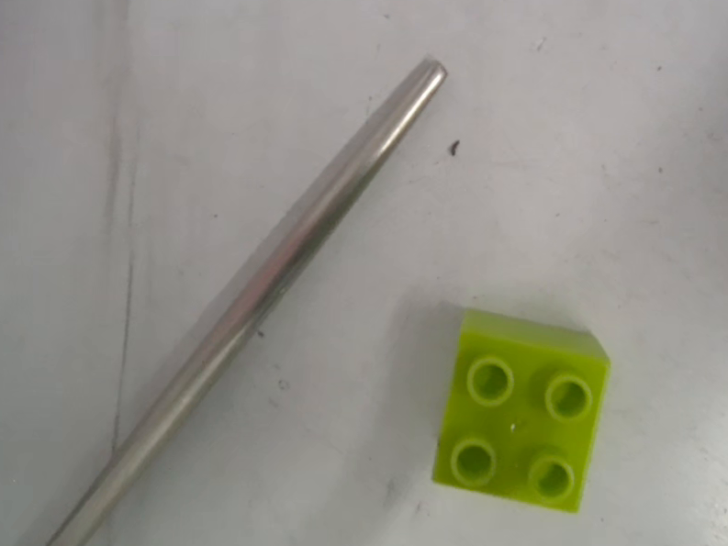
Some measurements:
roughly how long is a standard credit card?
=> about 8.5 cm
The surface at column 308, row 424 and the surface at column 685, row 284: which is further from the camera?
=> surface at column 308, row 424
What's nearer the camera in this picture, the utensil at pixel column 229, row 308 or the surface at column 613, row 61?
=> surface at column 613, row 61
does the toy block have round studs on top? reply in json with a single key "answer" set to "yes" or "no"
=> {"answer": "yes"}
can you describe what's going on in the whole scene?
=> a slim, silvery metal object lies diagonally across a pale grey-white surface, running out of view at the bottom left. to the lower right of it sits a bright green toy building block. the surface has a few scuffs, dark specks and faint lines on it.
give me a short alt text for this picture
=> a lime green toy brick and a shiny metal rod lie on a scuffed, pale surface.
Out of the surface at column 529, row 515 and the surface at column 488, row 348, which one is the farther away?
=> surface at column 529, row 515
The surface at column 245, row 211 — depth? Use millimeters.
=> 143
